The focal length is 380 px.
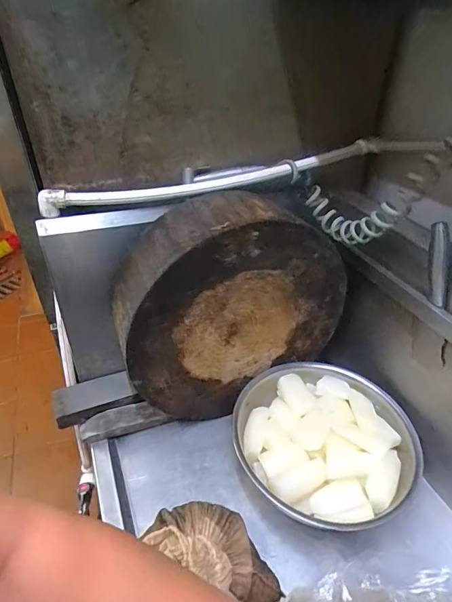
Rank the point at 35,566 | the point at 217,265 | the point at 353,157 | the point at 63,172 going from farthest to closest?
the point at 353,157, the point at 63,172, the point at 217,265, the point at 35,566

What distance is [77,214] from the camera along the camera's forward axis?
24.80 inches

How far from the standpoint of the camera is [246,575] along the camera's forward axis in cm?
50.6

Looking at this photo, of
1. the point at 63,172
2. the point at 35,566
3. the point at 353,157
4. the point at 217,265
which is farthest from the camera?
the point at 353,157

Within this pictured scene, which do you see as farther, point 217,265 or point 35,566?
point 217,265

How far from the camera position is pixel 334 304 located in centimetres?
75.5

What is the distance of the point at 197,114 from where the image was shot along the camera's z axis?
625 millimetres

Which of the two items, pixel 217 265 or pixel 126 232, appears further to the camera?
pixel 126 232

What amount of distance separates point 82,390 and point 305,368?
1.522ft

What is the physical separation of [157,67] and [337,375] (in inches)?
25.12

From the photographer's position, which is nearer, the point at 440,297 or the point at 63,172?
the point at 440,297

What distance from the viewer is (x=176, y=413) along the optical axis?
0.743 meters

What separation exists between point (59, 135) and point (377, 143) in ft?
1.873

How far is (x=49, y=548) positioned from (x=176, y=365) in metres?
0.398

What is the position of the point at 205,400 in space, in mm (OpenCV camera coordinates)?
(-41, 199, 752)

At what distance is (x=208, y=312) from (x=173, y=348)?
0.083m

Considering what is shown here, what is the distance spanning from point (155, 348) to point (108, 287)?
192 mm

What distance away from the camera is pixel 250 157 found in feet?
2.495

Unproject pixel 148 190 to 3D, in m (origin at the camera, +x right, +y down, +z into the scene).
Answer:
(-0.132, -0.190, 0.648)

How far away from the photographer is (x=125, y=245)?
0.663 metres

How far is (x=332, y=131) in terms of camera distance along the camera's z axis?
824mm

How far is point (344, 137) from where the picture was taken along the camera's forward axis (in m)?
0.853

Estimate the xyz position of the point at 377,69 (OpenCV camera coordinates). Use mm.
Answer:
(301, -459, 748)
